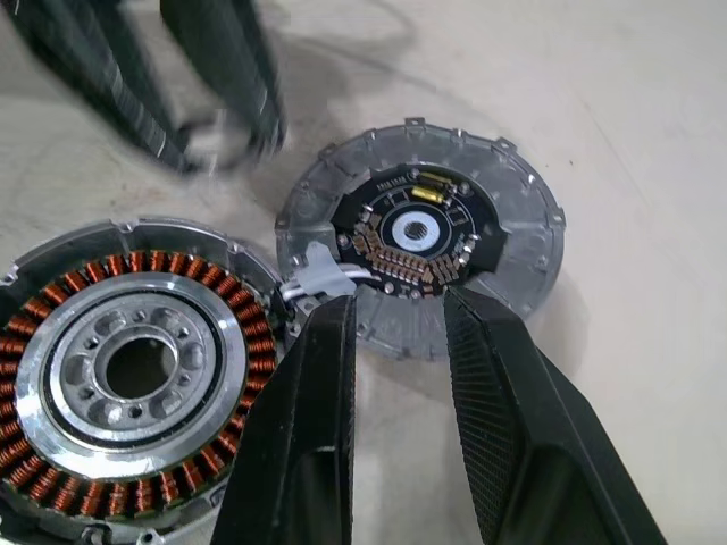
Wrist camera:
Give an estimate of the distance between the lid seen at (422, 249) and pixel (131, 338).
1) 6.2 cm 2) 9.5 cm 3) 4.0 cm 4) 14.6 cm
2) 9.5 cm
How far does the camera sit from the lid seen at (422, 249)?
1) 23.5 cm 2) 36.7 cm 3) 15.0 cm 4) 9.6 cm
3) 15.0 cm
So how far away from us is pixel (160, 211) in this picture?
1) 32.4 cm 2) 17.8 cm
2) 17.8 cm
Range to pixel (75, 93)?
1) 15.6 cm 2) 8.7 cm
2) 8.7 cm
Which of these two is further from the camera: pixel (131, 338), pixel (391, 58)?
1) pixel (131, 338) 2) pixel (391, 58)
2) pixel (391, 58)
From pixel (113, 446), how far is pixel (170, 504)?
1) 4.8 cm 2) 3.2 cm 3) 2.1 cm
3) 2.1 cm
